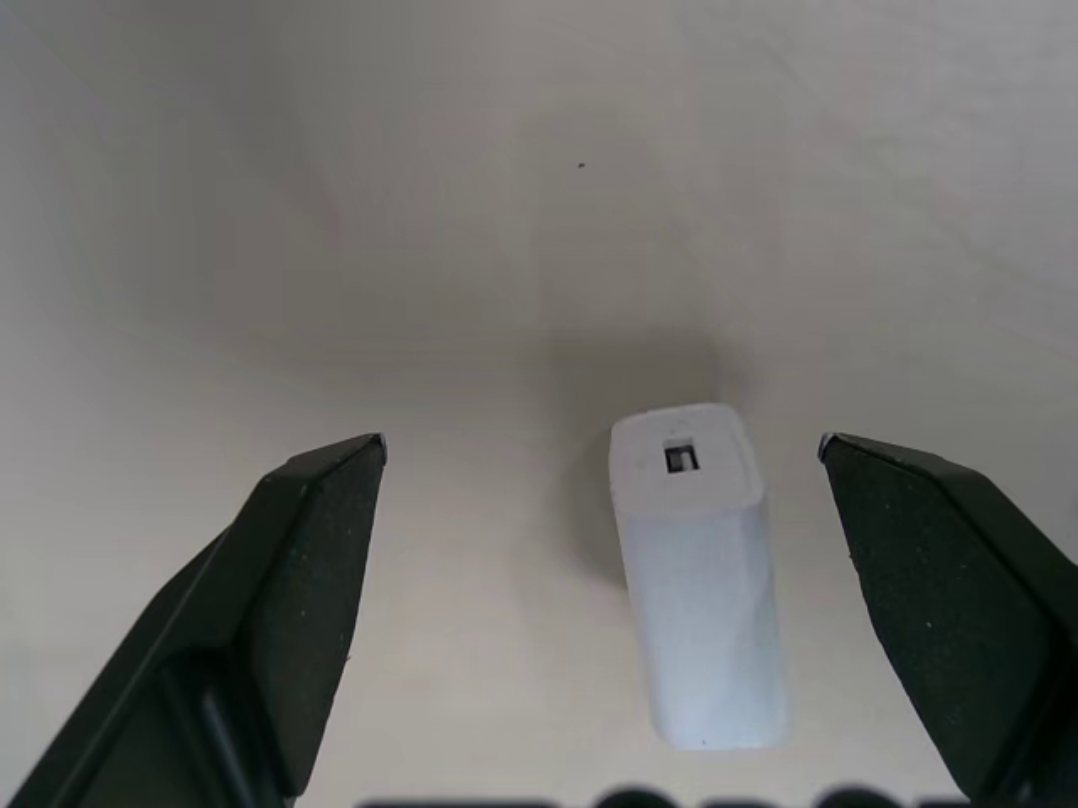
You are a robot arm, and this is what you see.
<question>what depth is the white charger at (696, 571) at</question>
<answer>0.10 m</answer>
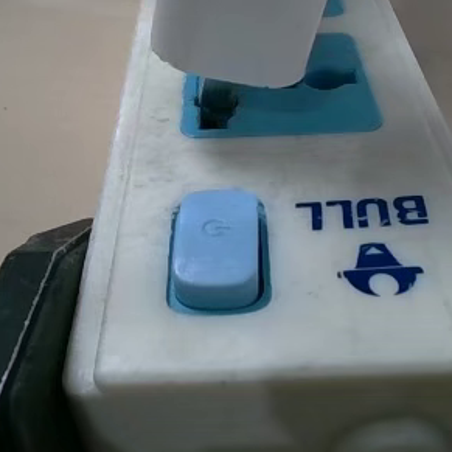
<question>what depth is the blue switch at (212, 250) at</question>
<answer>0.07 m</answer>
